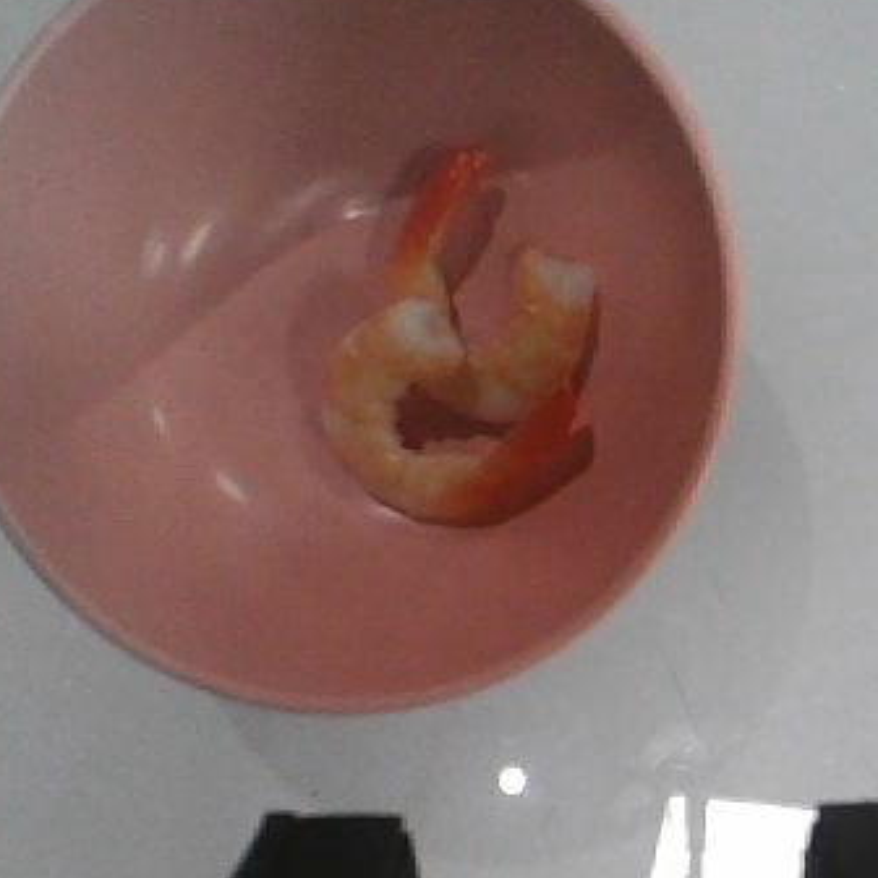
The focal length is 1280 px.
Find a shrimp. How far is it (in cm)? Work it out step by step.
Location: (508, 380)
Edges: (390, 304), (576, 401)
Apparent span = √((576 − 390)² + (401 − 304)²) = 210 px
True span ≈ 4.1 cm
Distance from the camera = focal length × true span ÷ apparent span = 1280 × 4.1 ÷ 210 = 25.0 cm
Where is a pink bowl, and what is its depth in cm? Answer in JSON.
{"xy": [194, 158], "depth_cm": 24.6}
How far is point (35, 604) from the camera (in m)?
0.277
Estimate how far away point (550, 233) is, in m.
0.256
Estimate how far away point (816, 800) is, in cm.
27.5
